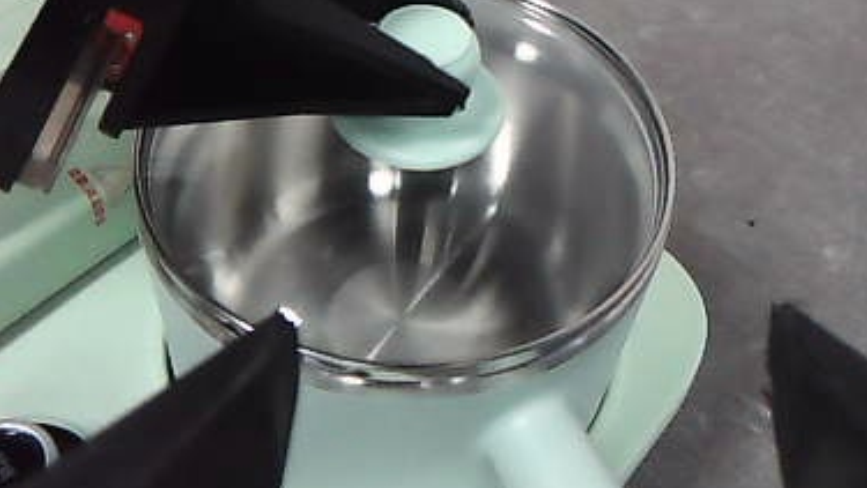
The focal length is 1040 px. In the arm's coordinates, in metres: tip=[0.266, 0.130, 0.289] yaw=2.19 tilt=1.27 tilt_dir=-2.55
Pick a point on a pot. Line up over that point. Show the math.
Pot: pixel (401, 456)
Spot straight below the gripper: below the image
Offset right in the image: about -0.020 m
Offset up in the image: about 0.079 m
Image right, in the arm's axes = (cos(yaw), sin(yaw)) = (cos(2.19), sin(2.19)) = (-0.580, 0.814)
Image up, in the arm's axes = (-sin(yaw), cos(yaw)) = (-0.814, -0.580)
Move = offset right * image right + offset up * image up = -0.020 * (-0.580, 0.814) + 0.079 * (-0.814, -0.580) = (-0.053, -0.062) m
Target = tip + move = (0.266, 0.130) + (-0.053, -0.062) = (0.213, 0.068) m
Length of the move = sqrt((-0.053)^2 + (-0.062)^2) = 0.082 m
Lined up to begin with (within 0.02 m)? 0.082 >= 0.02, so no
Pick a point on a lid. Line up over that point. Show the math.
Lid: pixel (572, 132)
Spot straight below the gripper: below the image
Offset right in the image: about 0.025 m
Offset up in the image: about 0.178 m
Image right, in the arm's axes = (cos(yaw), sin(yaw)) = (cos(2.19), sin(2.19)) = (-0.580, 0.814)
Image up, in the arm's axes = (-sin(yaw), cos(yaw)) = (-0.814, -0.580)
Move = offset right * image right + offset up * image up = 0.025 * (-0.580, 0.814) + 0.178 * (-0.814, -0.580) = (-0.159, -0.083) m
Target = tip + move = (0.266, 0.130) + (-0.159, -0.083) = (0.107, 0.047) m
Length of the move = sqrt((-0.159)^2 + (-0.083)^2) = 0.179 m
Lined up to begin with (within 0.02 m)? 0.179 >= 0.02, so no
